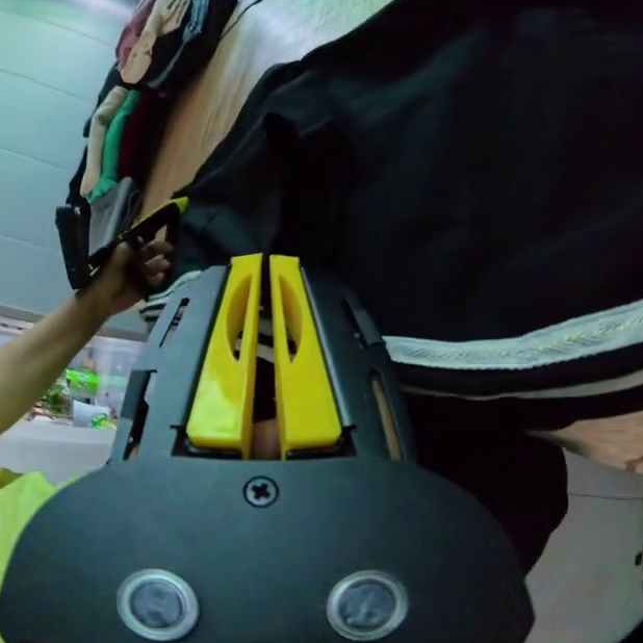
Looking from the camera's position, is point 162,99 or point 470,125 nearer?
point 470,125

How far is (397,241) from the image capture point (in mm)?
175

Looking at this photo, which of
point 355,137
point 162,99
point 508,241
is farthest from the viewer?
point 162,99

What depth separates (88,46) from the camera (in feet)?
4.07

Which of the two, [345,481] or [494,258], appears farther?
[494,258]

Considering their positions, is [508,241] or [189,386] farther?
[508,241]

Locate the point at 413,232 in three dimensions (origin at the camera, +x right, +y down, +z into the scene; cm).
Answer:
(5.7, -5.2, 16.8)

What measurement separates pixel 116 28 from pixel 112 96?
223.0cm

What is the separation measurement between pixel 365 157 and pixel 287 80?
8.52 inches

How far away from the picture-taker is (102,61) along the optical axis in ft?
4.59

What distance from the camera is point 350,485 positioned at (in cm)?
5.3

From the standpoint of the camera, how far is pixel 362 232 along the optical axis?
0.644 ft

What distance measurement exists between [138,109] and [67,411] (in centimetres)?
426.5

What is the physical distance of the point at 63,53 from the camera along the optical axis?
110.8cm

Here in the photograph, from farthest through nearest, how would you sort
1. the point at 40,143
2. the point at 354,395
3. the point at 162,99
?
the point at 40,143 → the point at 162,99 → the point at 354,395

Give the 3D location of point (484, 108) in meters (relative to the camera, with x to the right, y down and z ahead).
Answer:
(0.108, -0.123, 0.136)

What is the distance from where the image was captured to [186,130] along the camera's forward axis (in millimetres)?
642

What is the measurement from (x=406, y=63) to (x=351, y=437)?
26.3 centimetres

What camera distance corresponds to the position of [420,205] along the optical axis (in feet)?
0.54

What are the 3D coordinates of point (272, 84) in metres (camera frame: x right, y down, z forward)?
(-0.055, -0.316, 0.303)

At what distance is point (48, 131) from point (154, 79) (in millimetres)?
1701

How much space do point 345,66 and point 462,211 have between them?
0.20 metres

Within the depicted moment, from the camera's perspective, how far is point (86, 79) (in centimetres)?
136.9
